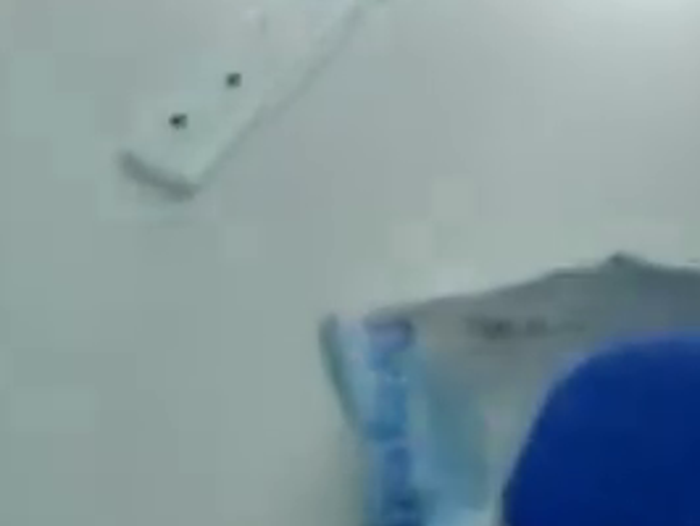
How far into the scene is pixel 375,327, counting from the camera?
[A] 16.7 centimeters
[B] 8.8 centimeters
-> [A]
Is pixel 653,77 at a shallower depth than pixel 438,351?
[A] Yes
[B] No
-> [B]
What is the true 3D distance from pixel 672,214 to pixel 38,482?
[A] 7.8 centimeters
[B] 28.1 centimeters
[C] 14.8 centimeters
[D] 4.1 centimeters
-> [B]
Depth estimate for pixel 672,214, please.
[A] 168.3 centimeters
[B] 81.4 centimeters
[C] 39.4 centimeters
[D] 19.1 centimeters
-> [D]
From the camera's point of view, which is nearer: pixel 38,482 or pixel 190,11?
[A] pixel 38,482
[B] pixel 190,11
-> [A]
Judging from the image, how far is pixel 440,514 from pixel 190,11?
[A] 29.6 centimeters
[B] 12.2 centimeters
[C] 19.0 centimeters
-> [A]
